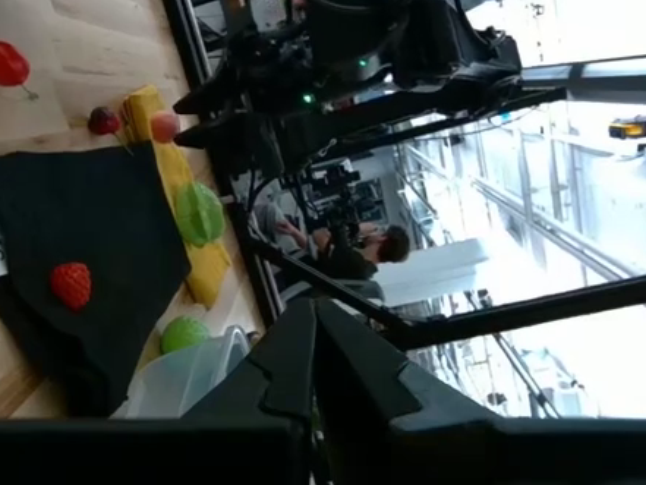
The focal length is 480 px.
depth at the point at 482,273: 3.646 m
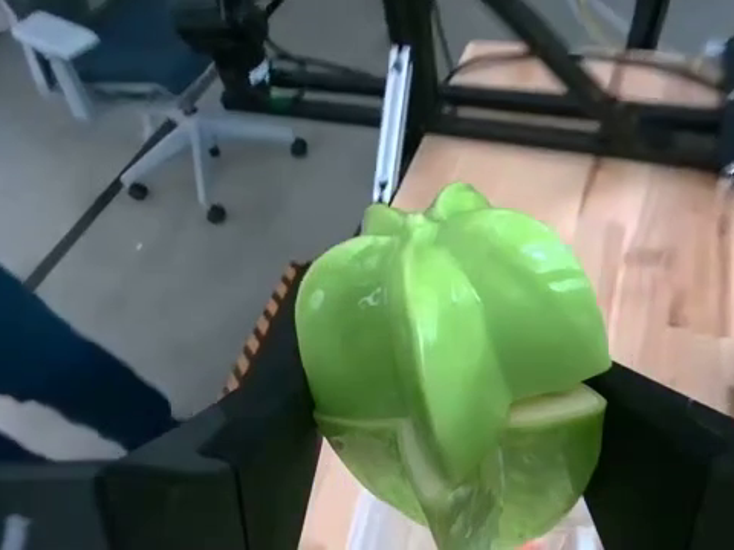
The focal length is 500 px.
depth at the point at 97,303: 1.643 m
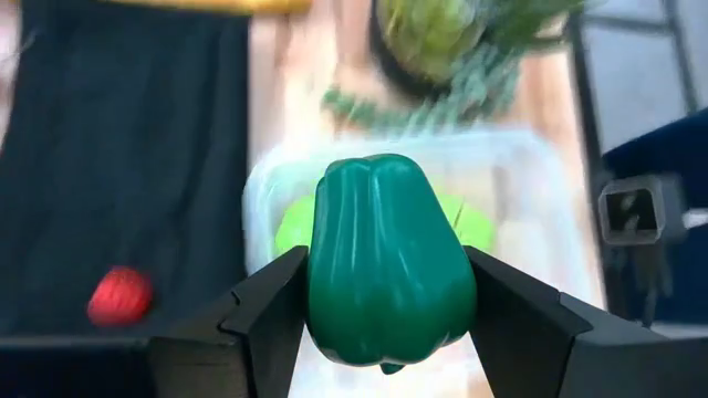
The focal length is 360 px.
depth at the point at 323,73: 0.277 m
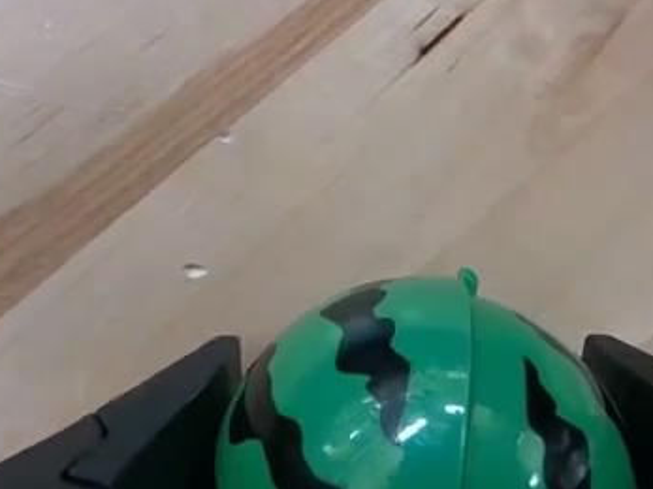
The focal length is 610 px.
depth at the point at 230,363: 0.098 m
